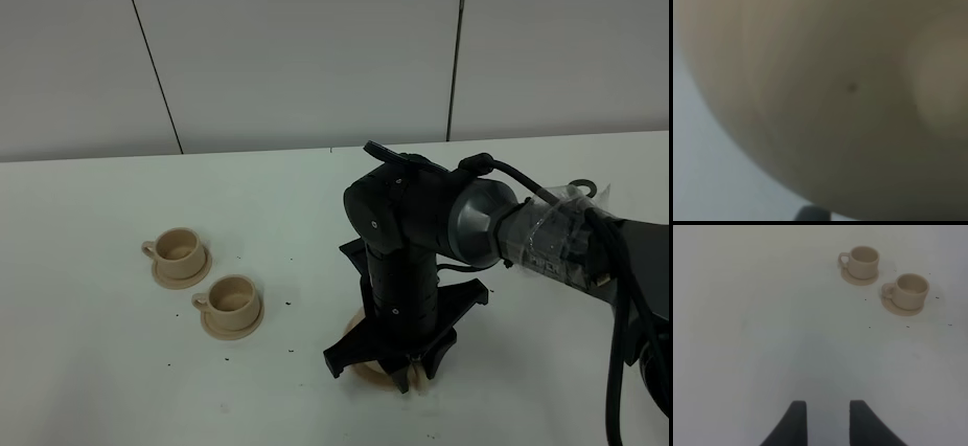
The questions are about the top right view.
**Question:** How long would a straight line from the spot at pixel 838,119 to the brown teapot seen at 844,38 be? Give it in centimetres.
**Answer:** Around 1.4cm, point to point.

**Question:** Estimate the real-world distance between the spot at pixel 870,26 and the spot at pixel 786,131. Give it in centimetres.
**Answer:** Looks like 2.4cm.

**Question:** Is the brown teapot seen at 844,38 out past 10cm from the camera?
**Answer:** No.

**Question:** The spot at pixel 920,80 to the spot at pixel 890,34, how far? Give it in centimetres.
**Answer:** My estimate is 0.9cm.

